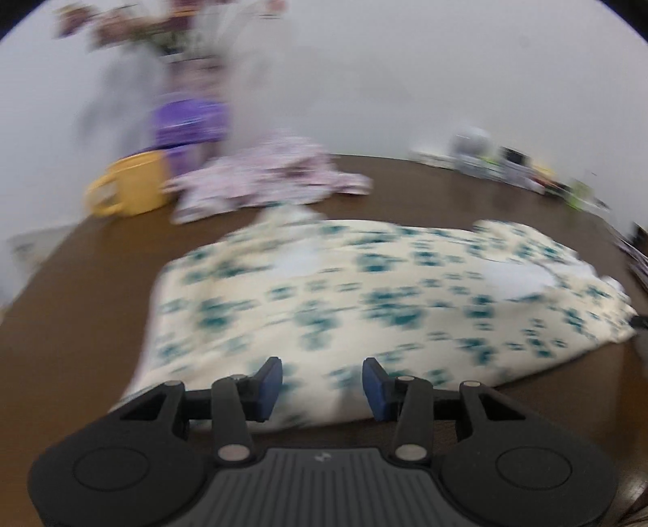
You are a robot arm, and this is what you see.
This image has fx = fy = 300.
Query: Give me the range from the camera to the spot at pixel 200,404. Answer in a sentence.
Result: The depth is 88 mm.
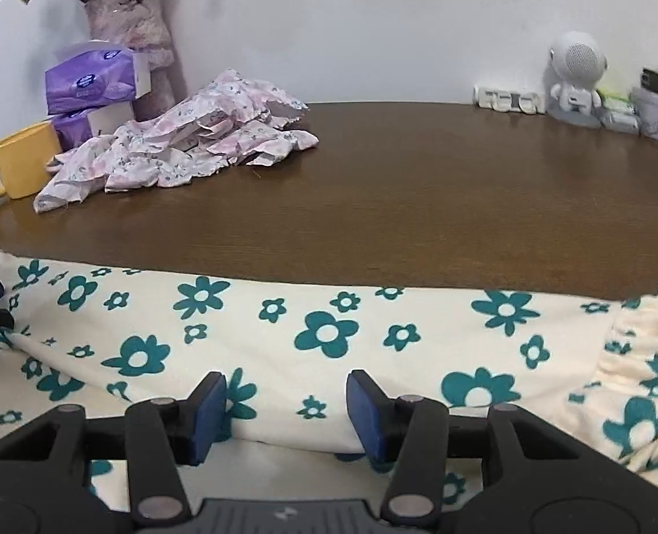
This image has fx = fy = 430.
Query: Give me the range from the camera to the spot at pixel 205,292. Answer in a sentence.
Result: The depth is 219 mm.
